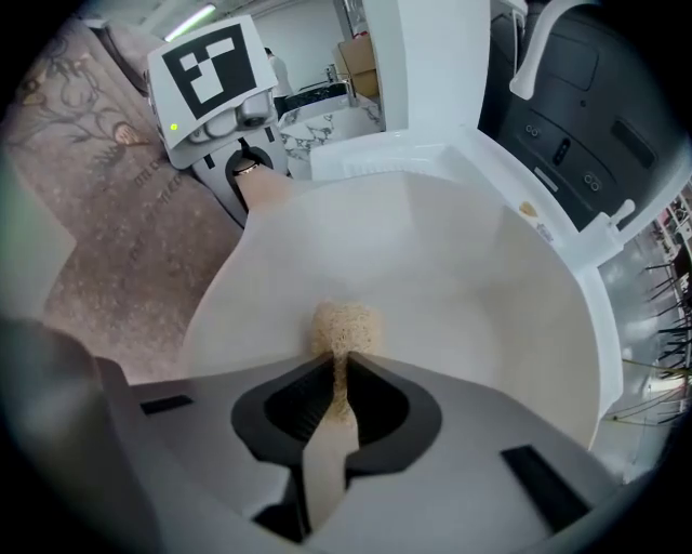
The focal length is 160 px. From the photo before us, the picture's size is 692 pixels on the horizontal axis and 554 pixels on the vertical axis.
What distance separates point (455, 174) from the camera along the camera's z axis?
31.7 centimetres

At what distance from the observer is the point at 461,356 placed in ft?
0.496

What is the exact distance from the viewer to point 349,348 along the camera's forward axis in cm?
11.1

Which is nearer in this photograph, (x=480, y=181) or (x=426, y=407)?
(x=426, y=407)

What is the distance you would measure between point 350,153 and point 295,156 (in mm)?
440

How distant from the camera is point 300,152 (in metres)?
0.628

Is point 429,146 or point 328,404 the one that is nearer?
point 328,404

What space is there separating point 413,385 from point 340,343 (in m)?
0.060

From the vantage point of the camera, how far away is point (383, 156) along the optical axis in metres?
0.357

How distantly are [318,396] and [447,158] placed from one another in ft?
1.726

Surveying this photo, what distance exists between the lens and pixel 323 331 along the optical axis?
0.386 ft

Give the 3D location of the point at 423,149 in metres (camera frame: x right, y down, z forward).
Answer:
(0.205, -0.323, 0.341)

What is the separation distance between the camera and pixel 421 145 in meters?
0.337

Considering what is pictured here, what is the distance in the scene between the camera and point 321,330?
0.119 m

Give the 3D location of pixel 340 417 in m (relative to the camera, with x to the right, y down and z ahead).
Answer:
(-0.004, 0.116, 0.107)

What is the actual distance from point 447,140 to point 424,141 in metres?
0.063

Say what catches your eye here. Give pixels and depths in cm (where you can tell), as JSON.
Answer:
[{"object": "sponge", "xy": [346, 328], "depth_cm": 11.6}, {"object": "pan", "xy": [466, 292]}]

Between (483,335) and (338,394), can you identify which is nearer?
(338,394)
